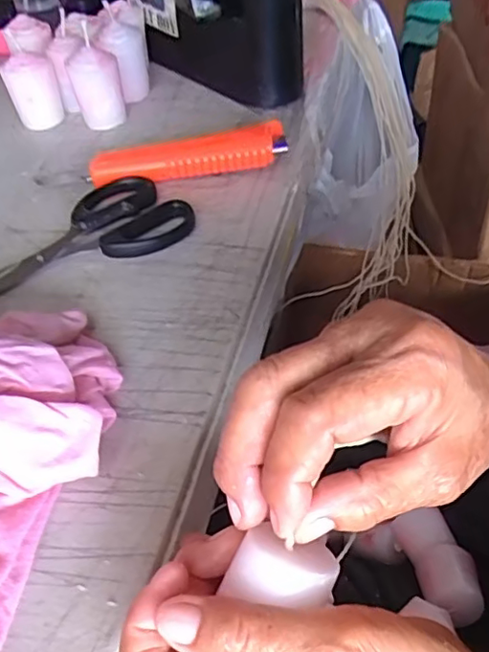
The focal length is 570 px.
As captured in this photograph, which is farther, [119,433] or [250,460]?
[119,433]

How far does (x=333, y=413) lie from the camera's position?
16.5 cm

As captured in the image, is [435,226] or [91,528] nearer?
[91,528]

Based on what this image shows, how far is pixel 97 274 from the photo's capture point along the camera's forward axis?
1.224 ft

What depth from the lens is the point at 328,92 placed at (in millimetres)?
571

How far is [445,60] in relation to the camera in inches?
39.83

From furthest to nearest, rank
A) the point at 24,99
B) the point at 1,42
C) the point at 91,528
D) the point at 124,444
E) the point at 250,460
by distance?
the point at 1,42
the point at 24,99
the point at 124,444
the point at 91,528
the point at 250,460

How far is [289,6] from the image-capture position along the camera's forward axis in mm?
519

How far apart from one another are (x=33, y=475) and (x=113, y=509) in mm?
35

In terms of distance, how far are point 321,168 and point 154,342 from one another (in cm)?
28.4

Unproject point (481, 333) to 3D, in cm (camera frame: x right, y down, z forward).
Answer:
(30.5, 2.1, 75.0)

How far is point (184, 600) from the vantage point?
162 millimetres

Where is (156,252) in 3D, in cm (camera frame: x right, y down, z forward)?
(-5.3, -3.6, 38.3)

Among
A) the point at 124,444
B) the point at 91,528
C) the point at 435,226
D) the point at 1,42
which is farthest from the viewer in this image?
the point at 435,226

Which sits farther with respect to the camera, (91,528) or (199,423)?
(199,423)

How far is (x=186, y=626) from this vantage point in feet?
0.514

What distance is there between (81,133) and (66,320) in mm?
261

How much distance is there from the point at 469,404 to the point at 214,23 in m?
0.465

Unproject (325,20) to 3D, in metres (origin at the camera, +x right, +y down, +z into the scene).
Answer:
(0.085, -0.284, 0.696)

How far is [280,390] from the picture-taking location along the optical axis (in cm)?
17.9

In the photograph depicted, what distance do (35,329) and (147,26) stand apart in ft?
1.341

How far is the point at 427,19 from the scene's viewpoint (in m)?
1.668

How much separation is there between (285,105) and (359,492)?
0.423m
